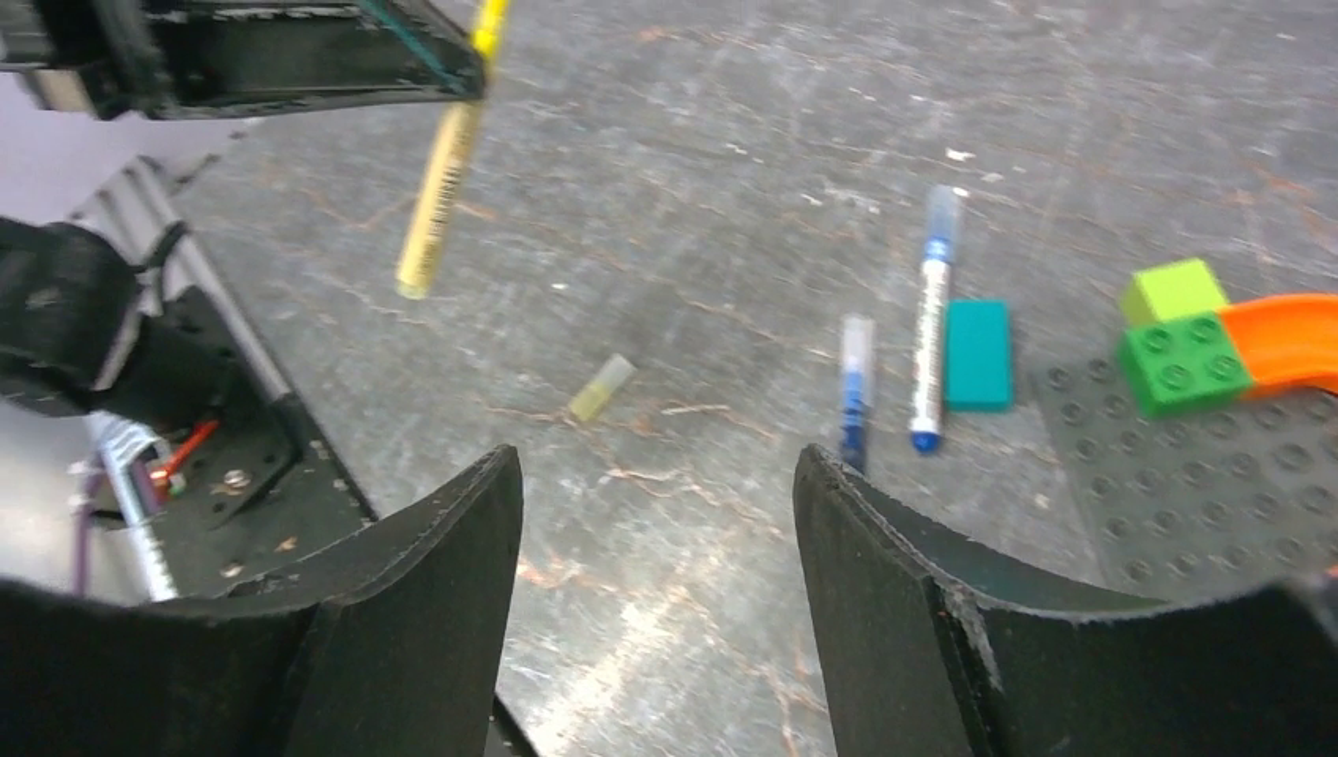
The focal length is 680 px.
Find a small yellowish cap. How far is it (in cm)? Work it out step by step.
Location: (601, 387)
Edges: (576, 416), (627, 360)
Span in pixels = sqrt((627 - 576)^2 + (416 - 360)^2) = 76 px
Actual span: about 3.9 cm
Distance = focal length * actual span / span in pixels = 680 * 3.9 / 76 = 34.9 cm
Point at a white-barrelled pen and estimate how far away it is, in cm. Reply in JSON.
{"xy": [933, 331], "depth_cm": 30.6}
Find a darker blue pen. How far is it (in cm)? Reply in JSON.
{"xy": [855, 387], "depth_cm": 31.0}
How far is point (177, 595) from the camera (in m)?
0.39
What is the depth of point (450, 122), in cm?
20.6
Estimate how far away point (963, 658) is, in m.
0.06
